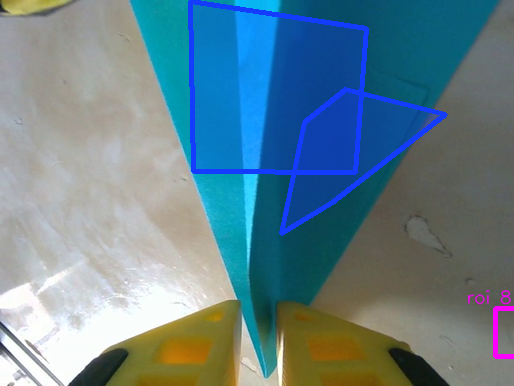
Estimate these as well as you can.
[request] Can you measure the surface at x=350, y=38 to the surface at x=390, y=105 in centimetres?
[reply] Around 1.6 cm
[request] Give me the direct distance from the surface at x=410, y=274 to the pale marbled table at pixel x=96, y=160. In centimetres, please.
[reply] Around 12.1 cm
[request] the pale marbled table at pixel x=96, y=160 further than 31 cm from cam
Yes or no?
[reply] No
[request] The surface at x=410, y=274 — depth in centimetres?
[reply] Around 7.8 cm
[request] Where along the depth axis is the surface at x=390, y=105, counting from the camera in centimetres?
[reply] Around 6.8 cm
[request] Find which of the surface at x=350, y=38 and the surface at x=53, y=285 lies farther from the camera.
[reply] The surface at x=53, y=285
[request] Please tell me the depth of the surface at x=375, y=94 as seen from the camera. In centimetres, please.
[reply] Around 6.8 cm
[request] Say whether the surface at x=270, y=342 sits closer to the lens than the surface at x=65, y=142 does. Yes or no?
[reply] Yes
